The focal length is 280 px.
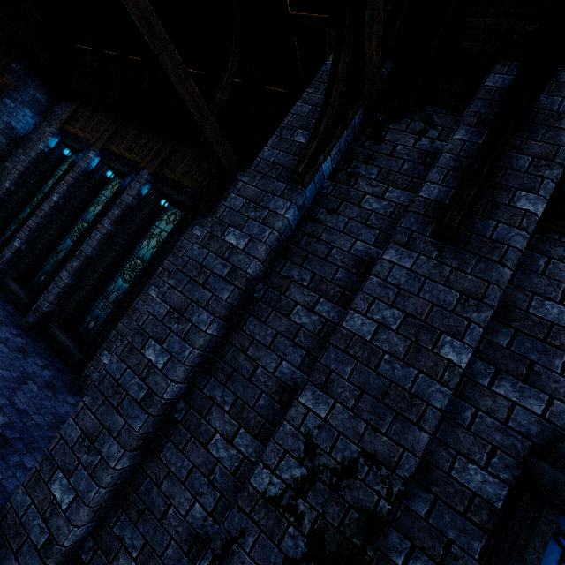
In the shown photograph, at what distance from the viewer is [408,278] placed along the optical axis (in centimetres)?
251

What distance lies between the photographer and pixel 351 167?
342 cm

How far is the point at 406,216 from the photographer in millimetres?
2729

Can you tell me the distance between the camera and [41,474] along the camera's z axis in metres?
2.81

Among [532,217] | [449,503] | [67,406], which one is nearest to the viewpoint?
[449,503]

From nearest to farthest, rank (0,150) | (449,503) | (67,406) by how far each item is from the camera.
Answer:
(449,503)
(67,406)
(0,150)

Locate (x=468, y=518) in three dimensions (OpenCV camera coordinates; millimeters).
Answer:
(1377, 1750, 2094)

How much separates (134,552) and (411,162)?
4.83 metres

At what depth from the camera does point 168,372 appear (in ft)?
9.25

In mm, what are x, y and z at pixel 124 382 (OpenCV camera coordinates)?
(-1634, 1033, 2912)

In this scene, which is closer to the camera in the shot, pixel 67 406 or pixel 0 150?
pixel 67 406

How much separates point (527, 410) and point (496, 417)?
23 cm

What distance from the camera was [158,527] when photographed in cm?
263

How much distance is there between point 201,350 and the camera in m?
2.90

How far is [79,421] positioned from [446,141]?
4974 millimetres

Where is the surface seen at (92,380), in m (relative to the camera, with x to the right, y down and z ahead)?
(-4.61, 2.38, 6.84)

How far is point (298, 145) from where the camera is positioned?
3.38 metres

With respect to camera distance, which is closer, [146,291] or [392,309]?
[392,309]

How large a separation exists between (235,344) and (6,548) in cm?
279

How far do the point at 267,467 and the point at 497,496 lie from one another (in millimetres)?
1732

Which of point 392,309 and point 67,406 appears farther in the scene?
point 67,406

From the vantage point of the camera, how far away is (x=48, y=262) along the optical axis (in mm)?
9453

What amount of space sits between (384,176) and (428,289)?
1.53m
